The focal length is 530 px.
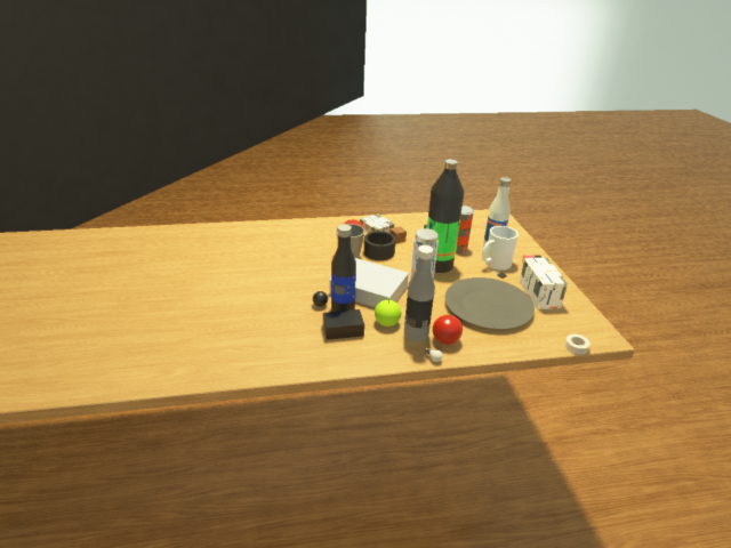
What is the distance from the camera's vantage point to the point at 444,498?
180.7cm

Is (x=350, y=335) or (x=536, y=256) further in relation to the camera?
(x=536, y=256)

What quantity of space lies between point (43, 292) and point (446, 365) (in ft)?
3.338

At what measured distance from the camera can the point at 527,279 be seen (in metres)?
1.413

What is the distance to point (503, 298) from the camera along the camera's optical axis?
4.559 feet

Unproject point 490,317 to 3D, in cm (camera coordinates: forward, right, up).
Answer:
(131.6, 31.0, -10.9)

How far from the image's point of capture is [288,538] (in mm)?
1668

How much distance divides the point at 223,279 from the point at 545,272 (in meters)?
0.847

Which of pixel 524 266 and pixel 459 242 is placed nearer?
pixel 524 266

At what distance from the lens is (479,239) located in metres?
1.669

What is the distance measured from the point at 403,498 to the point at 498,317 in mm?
837

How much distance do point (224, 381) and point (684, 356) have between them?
89.05 inches

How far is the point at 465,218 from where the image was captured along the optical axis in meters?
1.525

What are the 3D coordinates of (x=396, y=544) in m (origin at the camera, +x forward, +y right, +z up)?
(1.665, 0.098, -0.847)

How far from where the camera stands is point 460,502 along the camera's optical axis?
179.5cm

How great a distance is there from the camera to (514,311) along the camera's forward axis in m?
1.343

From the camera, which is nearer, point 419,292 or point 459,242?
point 419,292

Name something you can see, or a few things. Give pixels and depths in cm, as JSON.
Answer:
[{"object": "mug", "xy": [500, 248], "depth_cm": 148.0}, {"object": "box", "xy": [377, 283], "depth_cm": 135.4}]
